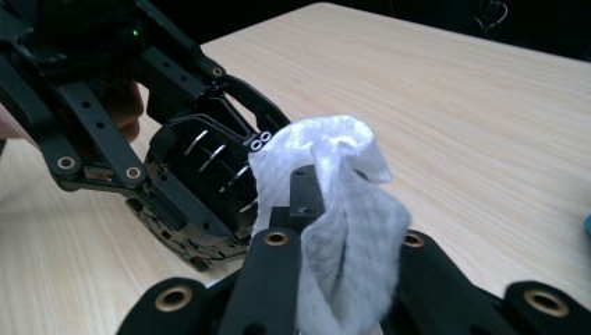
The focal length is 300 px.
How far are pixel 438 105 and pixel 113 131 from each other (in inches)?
12.22

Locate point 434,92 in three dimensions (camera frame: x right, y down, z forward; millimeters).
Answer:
(159, -85, 344)

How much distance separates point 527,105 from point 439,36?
194mm

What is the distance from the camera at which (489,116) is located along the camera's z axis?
1.000ft

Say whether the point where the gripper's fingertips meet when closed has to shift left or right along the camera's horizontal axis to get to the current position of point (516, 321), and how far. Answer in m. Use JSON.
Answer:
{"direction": "right", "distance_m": 0.029}

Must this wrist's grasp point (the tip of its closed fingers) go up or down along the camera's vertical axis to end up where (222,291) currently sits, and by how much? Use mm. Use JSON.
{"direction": "down", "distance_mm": 20}

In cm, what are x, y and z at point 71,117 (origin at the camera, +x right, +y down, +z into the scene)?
(-9.0, -2.0, 12.2)

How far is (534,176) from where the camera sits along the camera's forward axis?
0.244 metres

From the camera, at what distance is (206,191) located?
140 mm

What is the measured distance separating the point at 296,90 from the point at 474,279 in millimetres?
274

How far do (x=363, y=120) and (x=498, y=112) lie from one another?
138mm

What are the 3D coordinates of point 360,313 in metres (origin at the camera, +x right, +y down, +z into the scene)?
(0.014, 0.031, 0.065)

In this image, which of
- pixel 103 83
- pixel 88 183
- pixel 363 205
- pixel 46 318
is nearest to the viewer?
pixel 363 205

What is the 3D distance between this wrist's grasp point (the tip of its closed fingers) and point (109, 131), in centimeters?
8.7

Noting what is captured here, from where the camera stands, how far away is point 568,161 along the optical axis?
25.2 cm

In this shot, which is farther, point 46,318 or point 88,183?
point 46,318

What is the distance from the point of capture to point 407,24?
19.67 inches

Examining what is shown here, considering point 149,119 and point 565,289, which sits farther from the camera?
point 149,119

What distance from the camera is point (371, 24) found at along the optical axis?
0.514 metres

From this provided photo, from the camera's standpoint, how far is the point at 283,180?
4.13 inches

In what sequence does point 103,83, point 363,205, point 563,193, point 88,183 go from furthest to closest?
point 563,193 > point 103,83 > point 88,183 > point 363,205

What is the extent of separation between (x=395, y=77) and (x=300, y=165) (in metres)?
0.317

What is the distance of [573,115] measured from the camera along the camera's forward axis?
294 millimetres

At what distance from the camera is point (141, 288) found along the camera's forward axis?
0.206 meters

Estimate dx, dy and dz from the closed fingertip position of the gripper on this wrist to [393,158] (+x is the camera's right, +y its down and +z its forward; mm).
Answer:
(80, -15, 161)

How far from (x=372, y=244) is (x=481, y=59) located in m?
0.422

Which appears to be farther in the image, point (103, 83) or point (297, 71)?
point (297, 71)
